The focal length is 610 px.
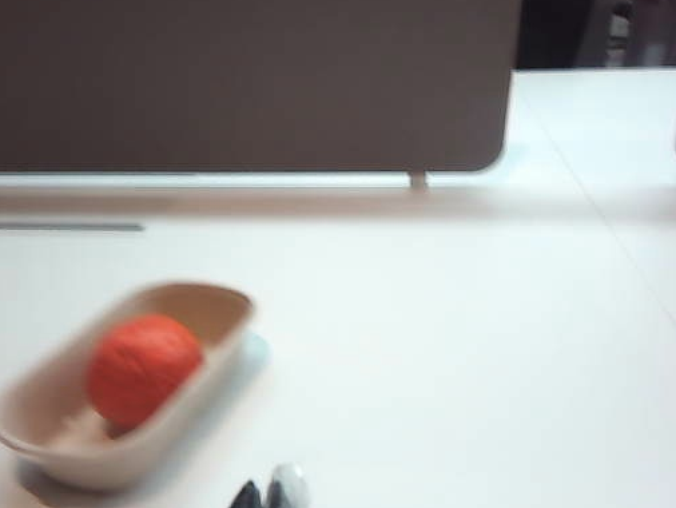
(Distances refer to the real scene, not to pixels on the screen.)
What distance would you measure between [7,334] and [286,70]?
412 mm

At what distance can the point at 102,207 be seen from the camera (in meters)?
0.763

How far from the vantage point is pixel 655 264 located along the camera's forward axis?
58.1cm

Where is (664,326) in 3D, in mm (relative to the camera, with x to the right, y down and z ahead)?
(259, 58, 490)

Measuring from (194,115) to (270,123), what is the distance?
9.6 centimetres

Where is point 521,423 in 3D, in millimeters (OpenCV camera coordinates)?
(119, 110, 398)

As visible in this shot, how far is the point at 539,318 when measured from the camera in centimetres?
50.6

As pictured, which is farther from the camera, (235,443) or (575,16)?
(575,16)

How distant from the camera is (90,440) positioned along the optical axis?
392mm

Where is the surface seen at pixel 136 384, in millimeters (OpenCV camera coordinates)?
(-121, 79, 364)

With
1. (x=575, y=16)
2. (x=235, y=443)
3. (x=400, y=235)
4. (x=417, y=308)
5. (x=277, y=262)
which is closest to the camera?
(x=235, y=443)

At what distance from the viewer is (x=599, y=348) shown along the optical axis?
0.467 metres

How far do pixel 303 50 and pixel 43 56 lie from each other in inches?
12.62

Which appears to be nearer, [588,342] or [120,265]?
[588,342]

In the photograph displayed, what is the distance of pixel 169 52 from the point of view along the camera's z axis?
717 mm

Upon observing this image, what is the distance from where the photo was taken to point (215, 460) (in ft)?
1.237

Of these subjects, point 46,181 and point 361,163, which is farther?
point 46,181

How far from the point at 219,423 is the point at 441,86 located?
471 millimetres

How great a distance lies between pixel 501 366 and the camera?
0.451 meters

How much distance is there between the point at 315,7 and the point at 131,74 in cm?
24.1

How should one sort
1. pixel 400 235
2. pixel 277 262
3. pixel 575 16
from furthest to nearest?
pixel 575 16, pixel 400 235, pixel 277 262

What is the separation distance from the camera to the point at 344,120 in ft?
2.424

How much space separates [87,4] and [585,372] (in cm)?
64.7
